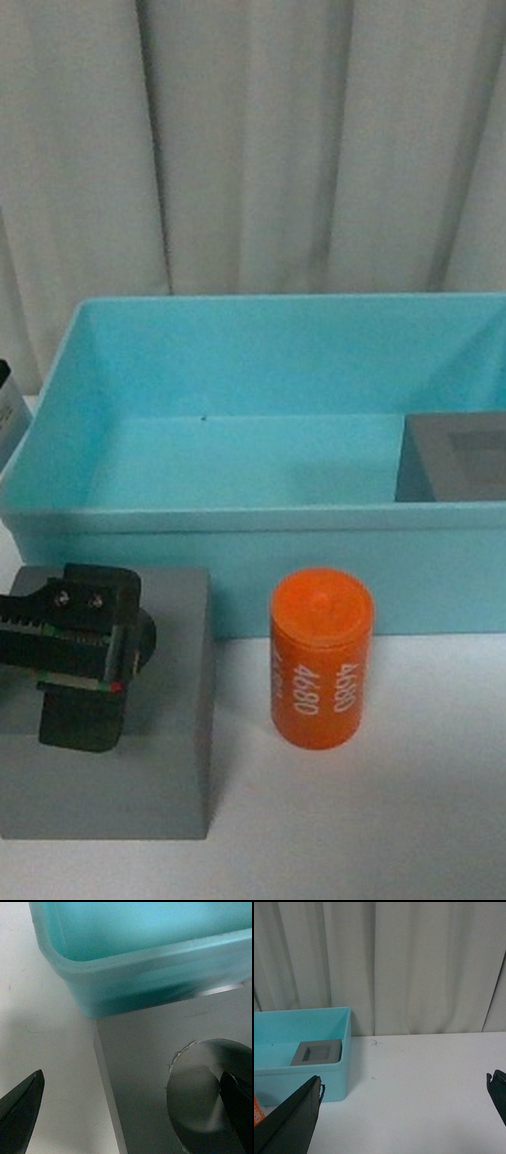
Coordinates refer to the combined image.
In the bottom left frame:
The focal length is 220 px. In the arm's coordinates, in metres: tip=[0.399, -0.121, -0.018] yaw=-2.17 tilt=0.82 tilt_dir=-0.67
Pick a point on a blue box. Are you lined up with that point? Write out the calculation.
Blue box: at (152, 964)
Where the gripper would land if lowered straight down: (127, 1072)
Error right in the picture: about 0.004 m
Error up in the picture: about 0.038 m
Picture right, in the arm's axes = (cos(yaw), sin(yaw)) = (cos(-2.17), sin(-2.17)) = (-0.564, -0.826)
Picture up, in the arm's axes = (-sin(yaw), cos(yaw)) = (0.826, -0.564)
Move = error right * picture right + error up * picture up = 0.004 * (-0.564, -0.826) + 0.038 * (0.826, -0.564) = (0.029, -0.025) m
New position = tip + move = (0.399, -0.121) + (0.029, -0.025) = (0.428, -0.146) m
Distance to move = sqrt(0.029^2 + (-0.025)^2) = 0.038 m
Lined up (within 0.02 m)? 0.038 >= 0.02, so no
